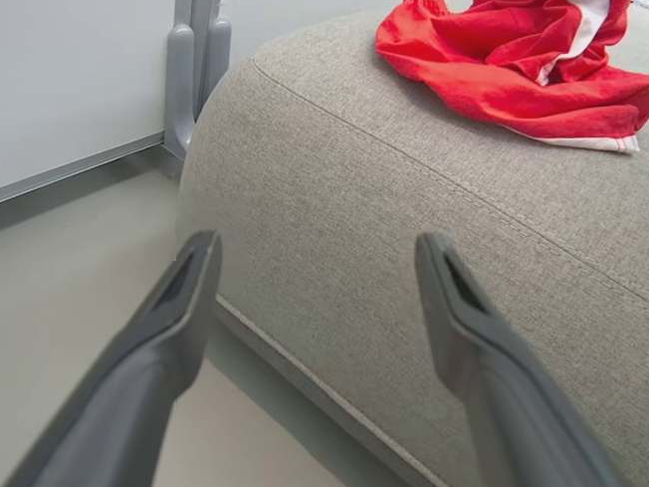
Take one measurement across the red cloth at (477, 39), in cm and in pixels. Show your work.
Physical size ≈ 18.6 cm
Edge pixels: (376, 48), (625, 26)
Size in the image = √((625 − 376)² + (48 − 26)²) = 250 px
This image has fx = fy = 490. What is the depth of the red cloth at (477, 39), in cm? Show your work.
Distance from the camera = focal length × physical size / size in the image = 490 × 18.6 / 250 = 36.5 cm
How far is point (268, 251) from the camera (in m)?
0.386
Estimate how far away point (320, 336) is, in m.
0.388
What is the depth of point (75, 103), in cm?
56.5
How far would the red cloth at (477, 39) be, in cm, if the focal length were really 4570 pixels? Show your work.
Distance from the camera = focal length × physical size / size in the image = 4570 × 18.6 / 250 = 340.0 cm
